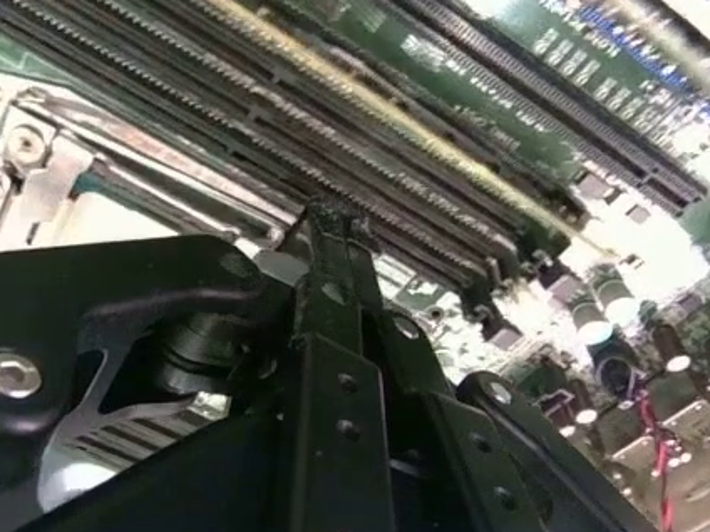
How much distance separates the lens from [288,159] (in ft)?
0.512

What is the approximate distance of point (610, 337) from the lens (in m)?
0.192

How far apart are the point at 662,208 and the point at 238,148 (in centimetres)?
9.7

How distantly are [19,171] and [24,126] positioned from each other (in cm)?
1.3

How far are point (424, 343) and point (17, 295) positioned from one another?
0.072m

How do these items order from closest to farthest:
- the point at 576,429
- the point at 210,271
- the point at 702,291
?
the point at 210,271
the point at 702,291
the point at 576,429

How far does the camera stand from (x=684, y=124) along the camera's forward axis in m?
0.155

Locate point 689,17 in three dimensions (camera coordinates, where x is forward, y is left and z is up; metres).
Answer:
(0.074, -0.035, 0.026)

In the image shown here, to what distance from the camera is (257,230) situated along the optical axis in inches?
6.55

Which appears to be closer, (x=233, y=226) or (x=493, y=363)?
(x=233, y=226)

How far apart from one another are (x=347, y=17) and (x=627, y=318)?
0.340 feet

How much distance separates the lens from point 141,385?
102mm

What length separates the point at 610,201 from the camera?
0.166m

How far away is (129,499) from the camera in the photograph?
0.064 meters

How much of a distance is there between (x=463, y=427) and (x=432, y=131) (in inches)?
3.12

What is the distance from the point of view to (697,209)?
169 millimetres

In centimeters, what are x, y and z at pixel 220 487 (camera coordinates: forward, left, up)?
(7.2, 1.5, -2.5)

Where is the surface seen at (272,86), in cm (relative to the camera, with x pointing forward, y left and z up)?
(14.5, 1.8, 3.9)

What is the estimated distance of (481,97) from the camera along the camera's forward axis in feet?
0.493

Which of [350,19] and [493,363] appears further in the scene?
[493,363]

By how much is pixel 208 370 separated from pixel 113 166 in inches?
2.74

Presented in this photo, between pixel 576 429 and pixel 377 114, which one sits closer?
pixel 377 114

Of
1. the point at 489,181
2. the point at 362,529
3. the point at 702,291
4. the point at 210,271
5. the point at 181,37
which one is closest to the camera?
the point at 362,529
